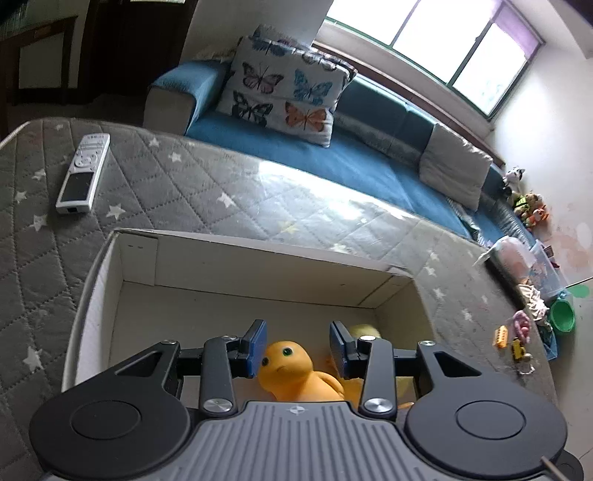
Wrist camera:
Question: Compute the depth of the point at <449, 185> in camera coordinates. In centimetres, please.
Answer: 166.7 cm

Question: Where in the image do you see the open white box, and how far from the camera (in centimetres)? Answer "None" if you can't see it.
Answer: <259, 259>, 21.0 cm

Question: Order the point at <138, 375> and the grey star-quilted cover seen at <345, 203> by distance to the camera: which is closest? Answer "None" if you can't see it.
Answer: the point at <138, 375>

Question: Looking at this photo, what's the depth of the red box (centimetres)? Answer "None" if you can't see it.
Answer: None

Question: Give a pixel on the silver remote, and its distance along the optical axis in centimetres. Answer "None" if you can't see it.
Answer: <83, 174>, 24.1 cm

